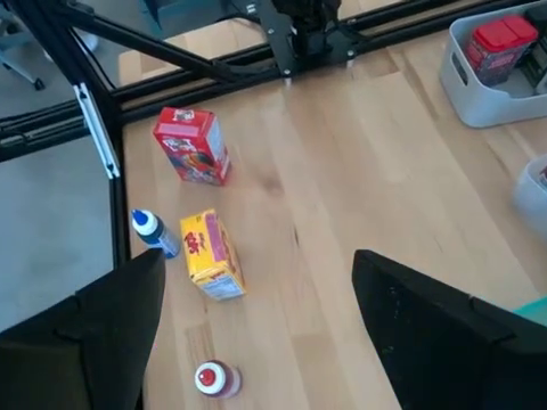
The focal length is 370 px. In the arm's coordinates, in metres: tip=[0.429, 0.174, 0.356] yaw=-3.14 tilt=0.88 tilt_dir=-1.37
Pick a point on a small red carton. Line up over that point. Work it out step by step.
Small red carton: at (188, 134)
Going straight down, the gripper lands at: (312, 369)
Gap right in the image ≈ -0.120 m
Gap up in the image ≈ 0.257 m
Image right, in the arm's axes = (cos(yaw), sin(yaw)) = (cos(-3.14), sin(-3.14)) = (-1.000, -0.002)
Image up, in the arm's axes = (-sin(yaw), cos(yaw)) = (0.002, -1.000)
Move = gap right × image right + gap up × image up = -0.120 × (-1.000, -0.002) + 0.257 × (0.002, -1.000) = (0.121, -0.257) m
Target = tip + move = (0.429, 0.174) + (0.121, -0.257) = (0.550, -0.083) m
Length of the move = √(0.121² + (-0.257)²) = 0.284 m
Lined up before moving (within 0.02 m)? 0.284 ≥ 0.02, so no
